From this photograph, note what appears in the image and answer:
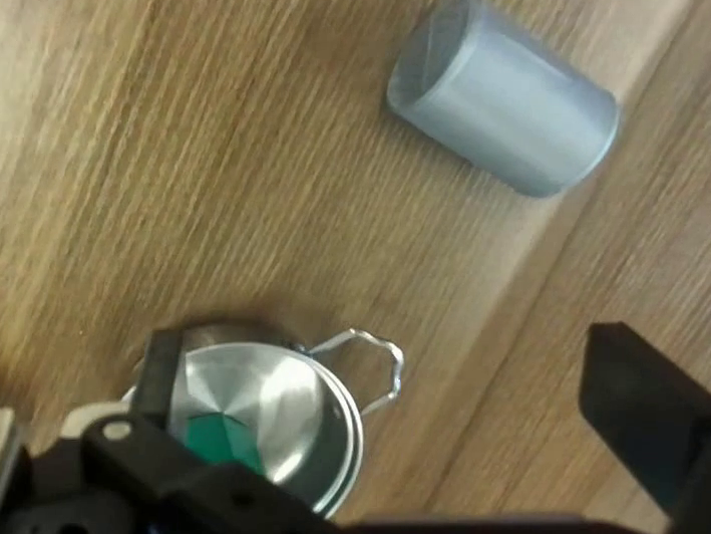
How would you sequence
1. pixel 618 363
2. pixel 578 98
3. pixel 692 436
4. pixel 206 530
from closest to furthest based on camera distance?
pixel 206 530 → pixel 692 436 → pixel 618 363 → pixel 578 98

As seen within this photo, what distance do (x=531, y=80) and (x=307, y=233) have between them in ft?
0.311

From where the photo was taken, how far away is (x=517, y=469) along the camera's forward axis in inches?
13.78

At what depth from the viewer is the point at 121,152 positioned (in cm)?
24.7

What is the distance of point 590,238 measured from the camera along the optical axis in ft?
1.023

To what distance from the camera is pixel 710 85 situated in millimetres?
300

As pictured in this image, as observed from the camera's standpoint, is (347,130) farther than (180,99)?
Yes

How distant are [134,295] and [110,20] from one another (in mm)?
98

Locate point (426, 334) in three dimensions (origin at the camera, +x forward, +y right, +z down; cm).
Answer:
(30.8, 2.8, 2.8)

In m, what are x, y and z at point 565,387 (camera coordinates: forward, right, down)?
(0.338, 0.091, 0.053)

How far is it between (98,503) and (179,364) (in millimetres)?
33

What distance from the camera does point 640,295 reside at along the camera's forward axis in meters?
0.329

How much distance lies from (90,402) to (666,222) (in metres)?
0.243

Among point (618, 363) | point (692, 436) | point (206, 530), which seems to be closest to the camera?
point (206, 530)

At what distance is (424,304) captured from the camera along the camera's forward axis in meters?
0.302

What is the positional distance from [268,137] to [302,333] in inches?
3.16

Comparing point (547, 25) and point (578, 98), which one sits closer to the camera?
point (578, 98)

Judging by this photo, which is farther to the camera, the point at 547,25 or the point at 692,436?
the point at 547,25

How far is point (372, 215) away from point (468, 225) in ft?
0.130

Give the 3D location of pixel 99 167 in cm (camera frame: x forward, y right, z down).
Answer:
(24.7, -8.9, -3.5)

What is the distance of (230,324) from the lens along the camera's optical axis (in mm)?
282

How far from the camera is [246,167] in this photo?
261mm

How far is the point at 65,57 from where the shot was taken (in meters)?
0.231
